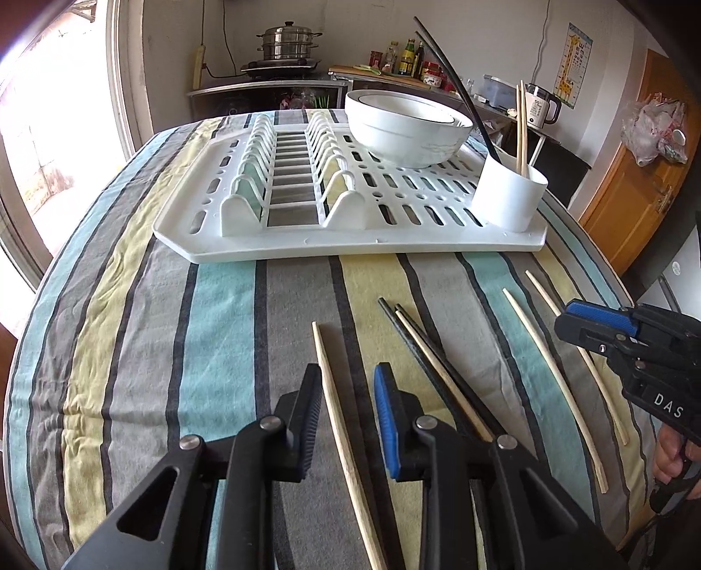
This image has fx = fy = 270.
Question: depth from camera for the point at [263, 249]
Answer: 0.167 m

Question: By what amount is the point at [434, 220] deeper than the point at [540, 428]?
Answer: 0.103 m

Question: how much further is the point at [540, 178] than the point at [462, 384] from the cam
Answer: 0.060 m

